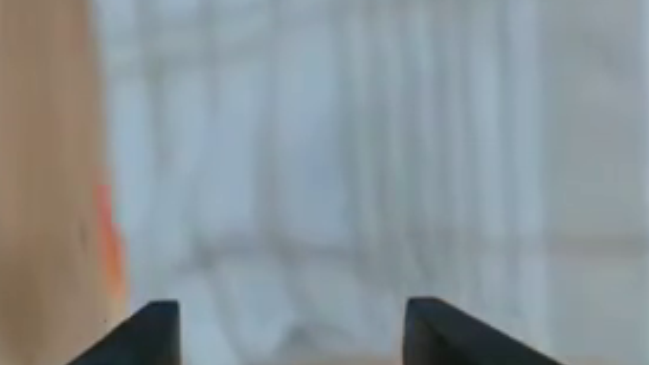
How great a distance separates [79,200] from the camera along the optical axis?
0.255 m

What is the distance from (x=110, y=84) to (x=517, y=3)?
11.9 centimetres

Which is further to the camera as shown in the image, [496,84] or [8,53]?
[8,53]

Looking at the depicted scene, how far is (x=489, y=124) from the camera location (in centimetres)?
19.2

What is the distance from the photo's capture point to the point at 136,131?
22.6 centimetres

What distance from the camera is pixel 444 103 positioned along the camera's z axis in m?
0.195

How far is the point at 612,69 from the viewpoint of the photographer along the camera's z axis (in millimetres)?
187

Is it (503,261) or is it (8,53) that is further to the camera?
(8,53)

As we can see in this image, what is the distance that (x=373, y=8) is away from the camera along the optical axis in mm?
204

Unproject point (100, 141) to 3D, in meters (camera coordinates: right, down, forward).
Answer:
(-0.076, -0.014, 0.254)

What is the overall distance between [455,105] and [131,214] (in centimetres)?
9.6

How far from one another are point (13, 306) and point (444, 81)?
166 mm

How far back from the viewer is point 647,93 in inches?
7.32

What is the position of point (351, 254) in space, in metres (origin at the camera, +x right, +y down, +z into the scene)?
(0.007, 0.019, 0.208)

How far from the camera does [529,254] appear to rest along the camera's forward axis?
0.641 feet

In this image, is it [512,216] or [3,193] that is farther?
[3,193]

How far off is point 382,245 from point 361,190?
16 mm

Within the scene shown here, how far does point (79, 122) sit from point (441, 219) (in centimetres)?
12.9

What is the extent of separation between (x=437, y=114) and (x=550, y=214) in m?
0.036

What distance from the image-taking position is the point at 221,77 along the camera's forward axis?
22.1 centimetres

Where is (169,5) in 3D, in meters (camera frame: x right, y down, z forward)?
(-0.047, -0.053, 0.229)
